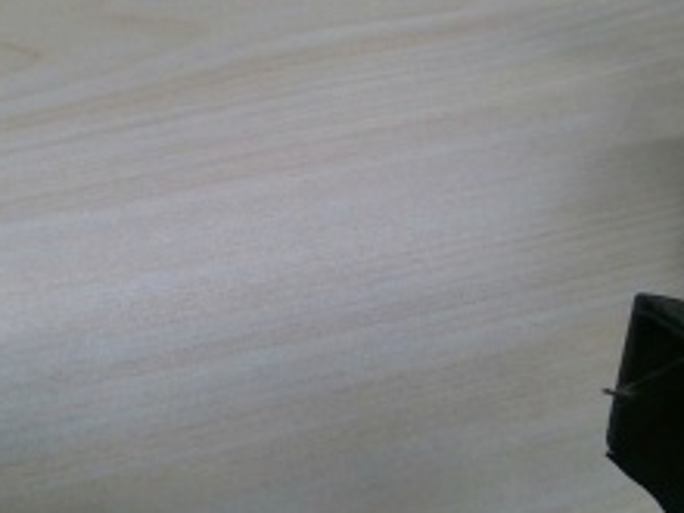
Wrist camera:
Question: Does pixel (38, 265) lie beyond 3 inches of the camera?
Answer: yes

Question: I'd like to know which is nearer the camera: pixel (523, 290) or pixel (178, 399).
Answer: pixel (178, 399)

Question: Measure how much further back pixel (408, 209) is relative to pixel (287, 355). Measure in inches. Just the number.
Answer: 0.9

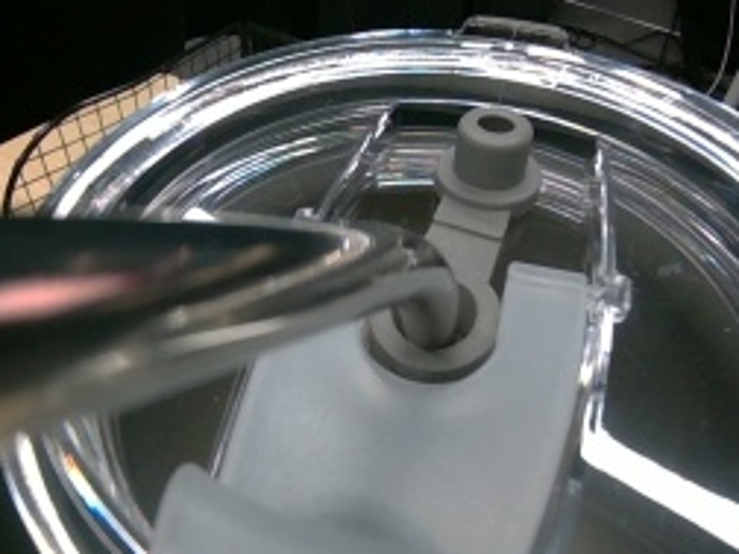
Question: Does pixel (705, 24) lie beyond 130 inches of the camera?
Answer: no

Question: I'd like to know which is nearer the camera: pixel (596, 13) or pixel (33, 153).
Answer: pixel (33, 153)

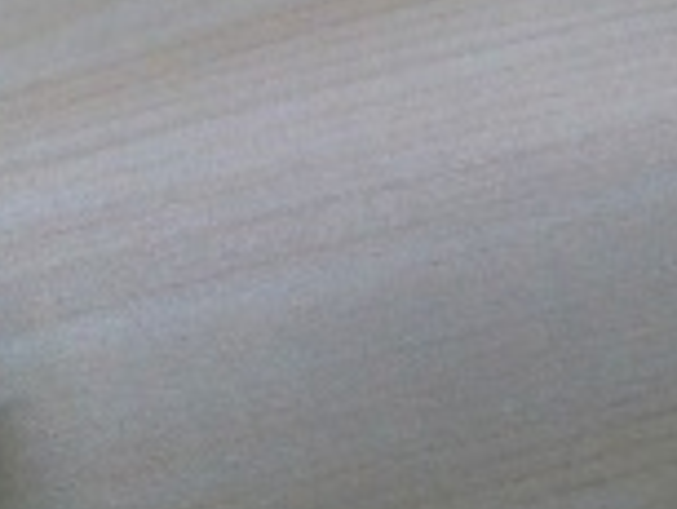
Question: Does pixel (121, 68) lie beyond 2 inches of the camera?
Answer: yes

